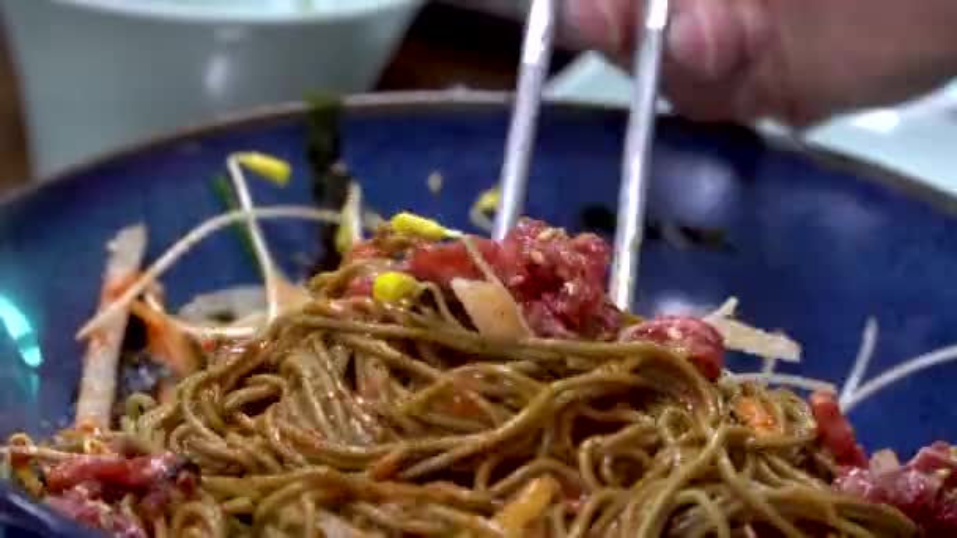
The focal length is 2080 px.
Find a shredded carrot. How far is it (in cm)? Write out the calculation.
Location: (166, 340)
Edges: (136, 301), (191, 372)
Span in pixels = √((191 − 136)² + (372 − 301)²) = 90 px
Physical span ≈ 2.2 cm
Depth = focal length × physical span / span in pixels = 2080 × 2.2 / 90 = 50.8 cm
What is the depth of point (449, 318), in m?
0.435
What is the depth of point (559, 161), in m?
0.570
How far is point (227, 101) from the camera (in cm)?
61.8
